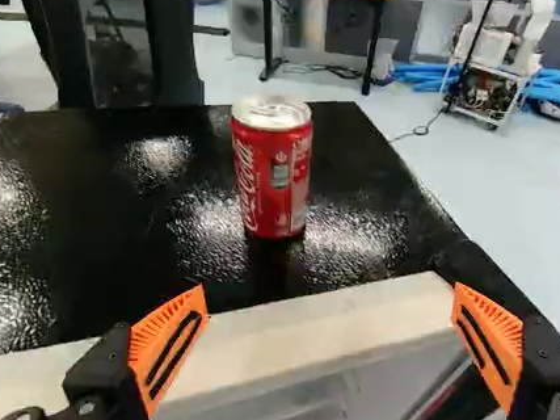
- Compare the depth of the red can at column 273, row 166 and the fridge at column 42, row 218. Which is farther?
- the fridge
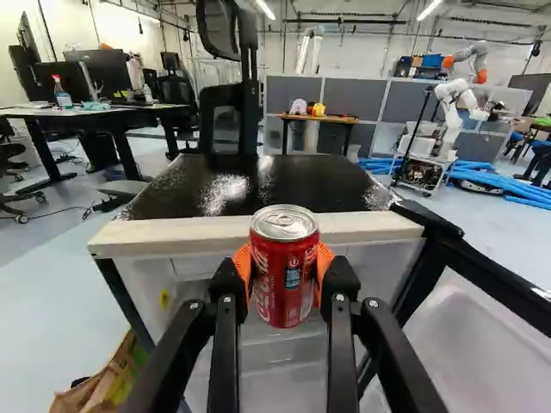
- Compare the depth of the fridge at column 258, row 348 and pixel column 377, row 127. Which is farther?
- pixel column 377, row 127
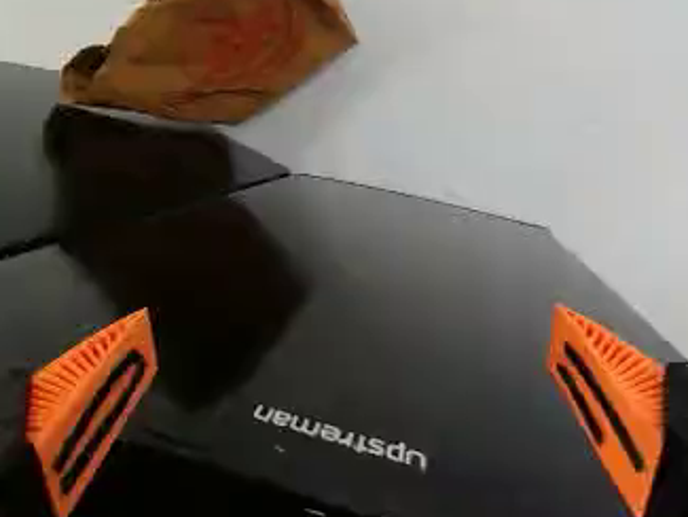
- Compare the depth of pixel column 26, row 242 and the brown paper bag at column 221, row 41. Which is farther?
- the brown paper bag at column 221, row 41
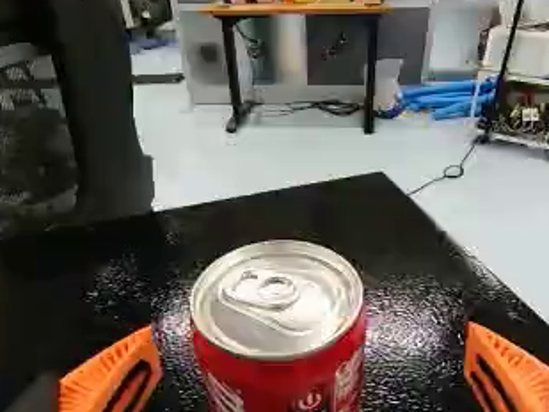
- Compare the depth of pixel column 43, row 245 and pixel column 525, row 153. Which is farther?
- pixel column 525, row 153
